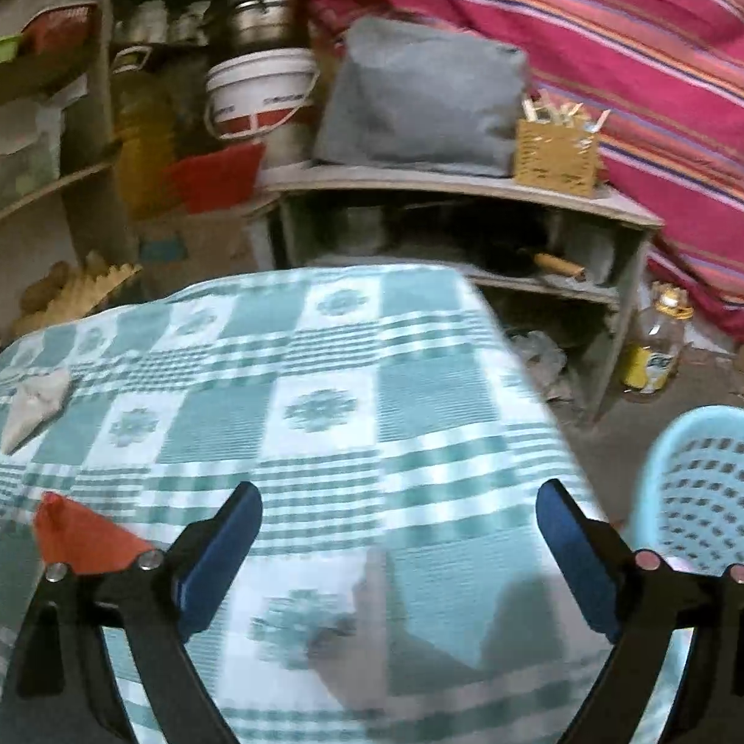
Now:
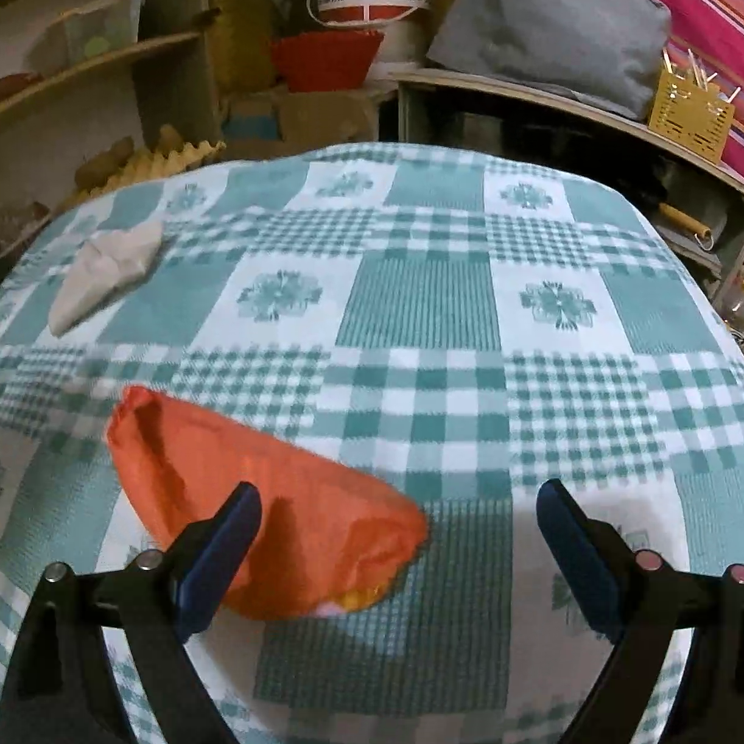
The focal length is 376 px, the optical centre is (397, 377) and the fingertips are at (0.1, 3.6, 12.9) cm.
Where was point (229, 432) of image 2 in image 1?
[96, 521]
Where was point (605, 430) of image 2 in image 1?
[323, 514]
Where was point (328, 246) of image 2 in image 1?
[169, 384]
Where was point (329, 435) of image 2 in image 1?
[141, 522]
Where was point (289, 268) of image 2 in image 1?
[140, 406]
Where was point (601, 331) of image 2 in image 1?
[355, 426]
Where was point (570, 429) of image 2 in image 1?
[290, 515]
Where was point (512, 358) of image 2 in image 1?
[262, 463]
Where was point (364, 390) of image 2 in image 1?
[163, 493]
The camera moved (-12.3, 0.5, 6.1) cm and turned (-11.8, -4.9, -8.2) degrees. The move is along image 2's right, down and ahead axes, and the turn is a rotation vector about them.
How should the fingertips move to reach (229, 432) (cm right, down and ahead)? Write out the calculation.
In image 1: (96, 521)
Lens distortion: too large to triangulate
Estimated depth ≈ 14.0 cm
Right of the camera ≈ -6.8 cm
Down from the camera ≈ 2.2 cm
From the fingertips = (right, down, depth) - fingertips = (-6.8, 2.2, 14.0) - (0.1, 3.6, 12.9) = (-6.9, -1.4, 1.1) cm
Between the fingers? no
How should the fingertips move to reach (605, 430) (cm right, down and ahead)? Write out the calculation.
In image 1: (323, 514)
Lens distortion: too large to triangulate
Estimated depth ≈ 14.6 cm
Right of the camera ≈ 9.2 cm
Down from the camera ≈ 2.4 cm
From the fingertips = (right, down, depth) - fingertips = (9.2, 2.4, 14.6) - (0.1, 3.6, 12.9) = (9.1, -1.2, 1.7) cm
Between the fingers? no
